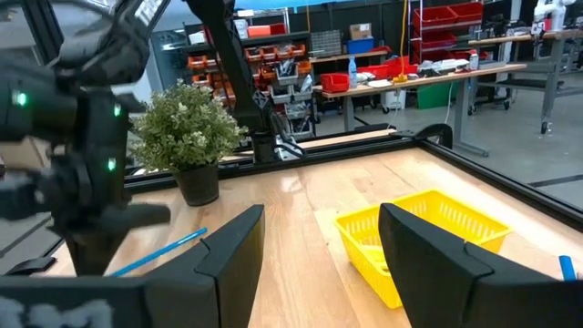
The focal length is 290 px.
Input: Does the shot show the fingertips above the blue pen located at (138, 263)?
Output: yes
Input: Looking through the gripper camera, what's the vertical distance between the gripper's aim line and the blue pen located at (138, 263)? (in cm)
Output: down: 20.5 cm
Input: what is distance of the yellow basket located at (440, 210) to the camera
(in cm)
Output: about 37.5 cm
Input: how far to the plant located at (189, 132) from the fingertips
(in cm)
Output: about 41.9 cm
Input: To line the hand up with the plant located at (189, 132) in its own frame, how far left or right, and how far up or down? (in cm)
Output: left: 18.2 cm, then down: 6.3 cm
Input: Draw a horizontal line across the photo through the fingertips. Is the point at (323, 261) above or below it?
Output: below
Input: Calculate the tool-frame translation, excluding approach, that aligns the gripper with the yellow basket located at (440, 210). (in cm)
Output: right: 17.8 cm, then down: 13.0 cm
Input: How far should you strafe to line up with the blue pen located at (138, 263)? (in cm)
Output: left: 21.8 cm
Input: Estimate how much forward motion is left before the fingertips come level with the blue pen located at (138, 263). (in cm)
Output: about 22.3 cm
